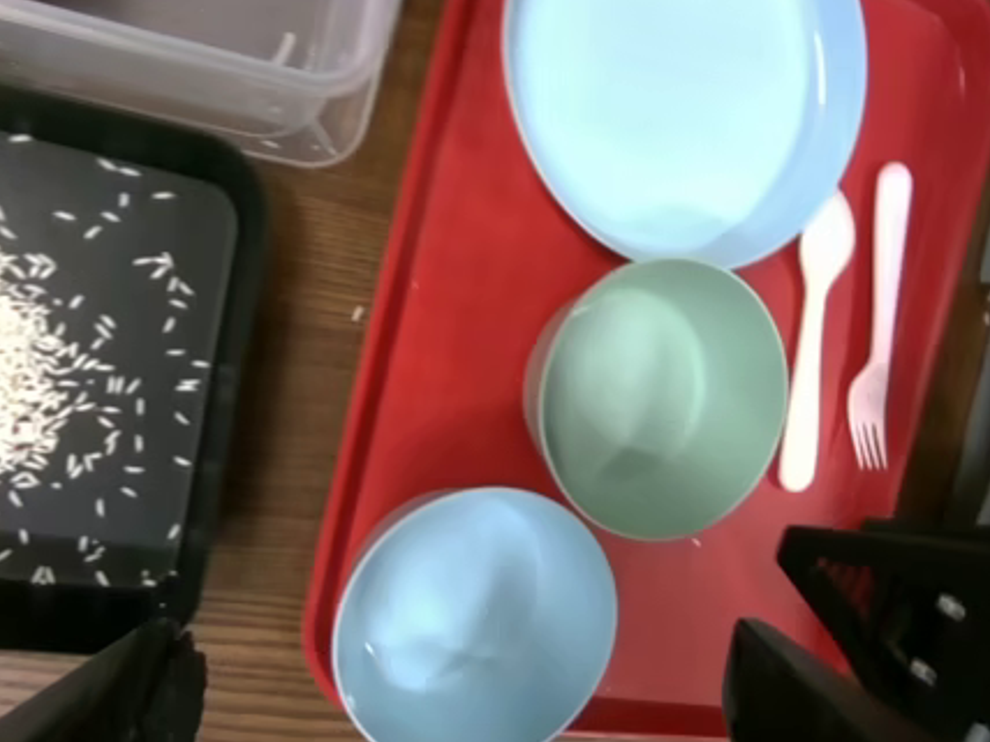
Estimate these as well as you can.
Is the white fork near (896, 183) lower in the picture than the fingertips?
No.
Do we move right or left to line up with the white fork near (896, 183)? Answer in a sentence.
To line up with the white fork near (896, 183), the gripper must shift right.
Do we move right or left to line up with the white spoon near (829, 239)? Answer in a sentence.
To line up with the white spoon near (829, 239), the gripper must shift right.
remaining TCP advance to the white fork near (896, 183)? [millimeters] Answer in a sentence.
Ignoring sideways offset, the white fork near (896, 183) is ahead of the fingertips along the tool axis by 321 mm.
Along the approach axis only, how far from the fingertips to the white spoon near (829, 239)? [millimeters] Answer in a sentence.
Depth-wise, along the approach, the white spoon near (829, 239) lies in front of the fingers by 299 mm.
